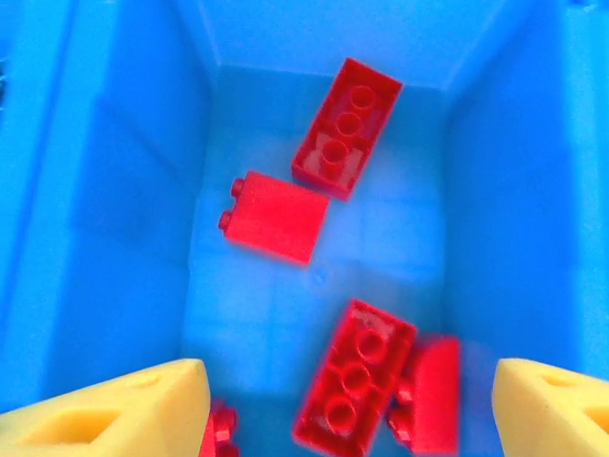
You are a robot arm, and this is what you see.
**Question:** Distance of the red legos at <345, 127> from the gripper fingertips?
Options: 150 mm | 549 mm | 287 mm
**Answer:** 150 mm

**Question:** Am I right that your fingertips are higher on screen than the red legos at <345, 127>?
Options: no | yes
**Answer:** no

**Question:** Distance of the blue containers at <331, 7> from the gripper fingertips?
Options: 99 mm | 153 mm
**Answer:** 153 mm

